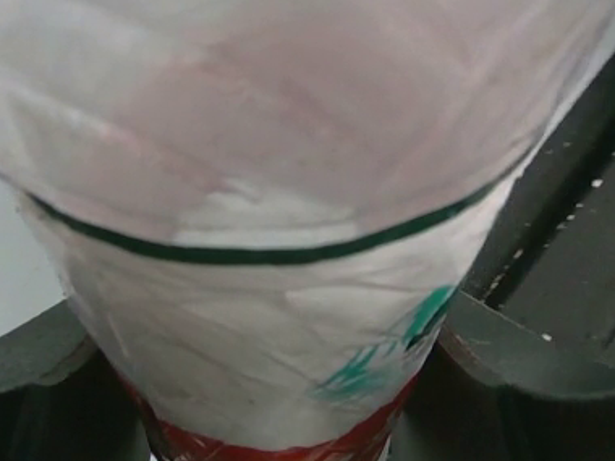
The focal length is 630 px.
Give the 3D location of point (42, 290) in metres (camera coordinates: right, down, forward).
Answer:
(-0.138, 0.031, 0.328)

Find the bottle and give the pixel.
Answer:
[246, 104]

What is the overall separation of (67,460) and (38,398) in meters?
0.01

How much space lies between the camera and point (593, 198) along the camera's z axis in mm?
357

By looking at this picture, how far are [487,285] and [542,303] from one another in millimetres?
31

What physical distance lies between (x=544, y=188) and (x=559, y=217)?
0.059 ft

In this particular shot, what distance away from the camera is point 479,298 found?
0.36 m

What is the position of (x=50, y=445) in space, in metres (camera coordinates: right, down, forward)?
(-0.027, 0.022, 0.067)

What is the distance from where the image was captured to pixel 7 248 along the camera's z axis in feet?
1.07

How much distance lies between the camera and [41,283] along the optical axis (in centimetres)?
32.8

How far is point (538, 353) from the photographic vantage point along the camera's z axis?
0.274ft

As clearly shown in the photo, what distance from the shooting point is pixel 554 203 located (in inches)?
14.10

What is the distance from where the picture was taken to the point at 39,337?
8.8cm

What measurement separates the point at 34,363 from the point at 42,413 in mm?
15

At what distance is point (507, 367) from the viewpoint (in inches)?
3.05
